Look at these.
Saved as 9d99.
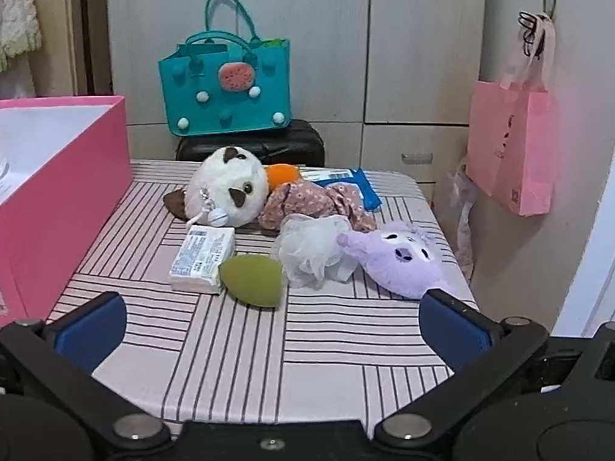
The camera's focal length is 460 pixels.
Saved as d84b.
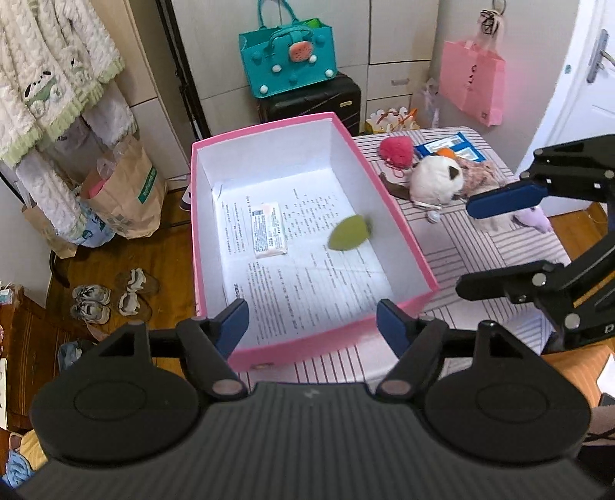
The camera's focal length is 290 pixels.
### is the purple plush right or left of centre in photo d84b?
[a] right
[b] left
[a]

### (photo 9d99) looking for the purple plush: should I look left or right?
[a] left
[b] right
[b]

